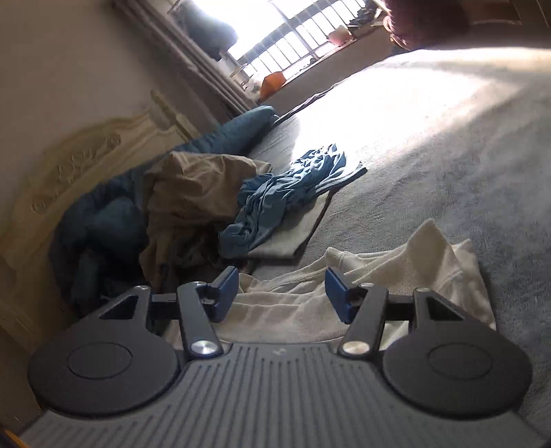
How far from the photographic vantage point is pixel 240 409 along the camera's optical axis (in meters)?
0.038

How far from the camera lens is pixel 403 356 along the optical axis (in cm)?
4.9

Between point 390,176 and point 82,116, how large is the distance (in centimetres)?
188.8

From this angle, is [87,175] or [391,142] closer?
[391,142]

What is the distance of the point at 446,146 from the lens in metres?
0.320

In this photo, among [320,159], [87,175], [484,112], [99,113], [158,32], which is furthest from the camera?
[158,32]

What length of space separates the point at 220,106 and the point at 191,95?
0.336 meters

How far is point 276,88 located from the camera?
84.53 inches

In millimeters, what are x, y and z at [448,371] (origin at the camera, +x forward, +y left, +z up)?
(41, -38, -36)

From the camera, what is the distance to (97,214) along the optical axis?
913 mm

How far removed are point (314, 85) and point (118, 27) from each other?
2.040 m

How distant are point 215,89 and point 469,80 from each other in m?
2.048

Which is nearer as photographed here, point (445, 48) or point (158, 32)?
point (445, 48)

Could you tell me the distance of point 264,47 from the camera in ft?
8.240

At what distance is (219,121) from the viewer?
7.297 ft

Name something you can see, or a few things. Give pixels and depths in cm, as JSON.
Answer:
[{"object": "flat grey cloth", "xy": [293, 238], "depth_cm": 41.7}, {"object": "cream garment", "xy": [396, 272], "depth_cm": 19.6}, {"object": "blue shirt", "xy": [286, 193], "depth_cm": 49.4}]

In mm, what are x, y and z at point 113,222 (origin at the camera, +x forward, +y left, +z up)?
(832, 632, -37)

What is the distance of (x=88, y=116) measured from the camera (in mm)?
1330
